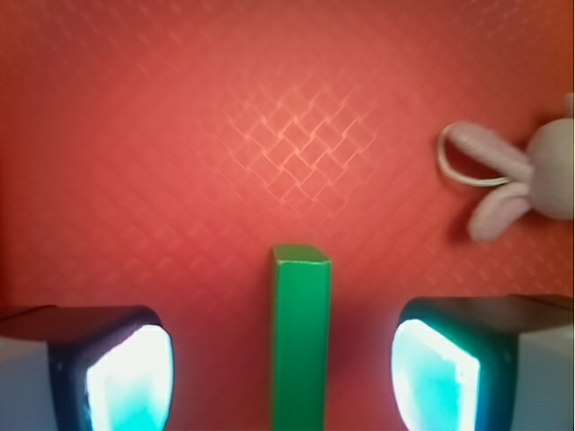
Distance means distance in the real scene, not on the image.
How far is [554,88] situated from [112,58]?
0.647 feet

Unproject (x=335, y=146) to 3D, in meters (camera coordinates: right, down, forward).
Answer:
(0.025, -0.029, 0.118)

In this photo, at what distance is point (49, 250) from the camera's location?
111mm

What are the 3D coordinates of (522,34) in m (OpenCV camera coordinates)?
(0.117, -0.087, 0.122)

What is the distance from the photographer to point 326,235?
0.387 feet

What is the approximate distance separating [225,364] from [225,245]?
0.047m

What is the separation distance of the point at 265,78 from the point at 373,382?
0.132 m

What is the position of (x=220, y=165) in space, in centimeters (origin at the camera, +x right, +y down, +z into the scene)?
(-2.0, -2.1, 11.5)

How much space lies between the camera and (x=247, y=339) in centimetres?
11.7

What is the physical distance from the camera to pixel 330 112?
4.62 inches

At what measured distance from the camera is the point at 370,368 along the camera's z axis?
120 millimetres

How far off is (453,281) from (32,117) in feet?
0.606

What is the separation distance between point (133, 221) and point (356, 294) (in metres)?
0.093

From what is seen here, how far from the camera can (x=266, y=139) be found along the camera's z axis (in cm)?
11.6

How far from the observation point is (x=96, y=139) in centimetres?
11.2

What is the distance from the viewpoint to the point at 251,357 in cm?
11.7

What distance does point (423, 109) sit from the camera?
0.120 meters

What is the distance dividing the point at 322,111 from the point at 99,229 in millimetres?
99
